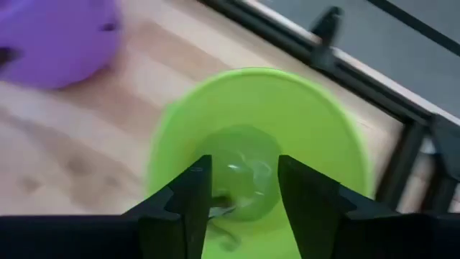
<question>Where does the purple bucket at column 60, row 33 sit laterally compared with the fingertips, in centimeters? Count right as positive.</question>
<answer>-13.7</answer>
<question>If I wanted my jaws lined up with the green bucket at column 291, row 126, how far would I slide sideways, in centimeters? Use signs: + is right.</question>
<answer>4.3</answer>
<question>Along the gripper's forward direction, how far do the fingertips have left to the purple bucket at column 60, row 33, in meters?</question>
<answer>0.090</answer>
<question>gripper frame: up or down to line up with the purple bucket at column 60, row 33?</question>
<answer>up</answer>
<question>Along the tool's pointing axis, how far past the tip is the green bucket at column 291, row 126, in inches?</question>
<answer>3.6</answer>
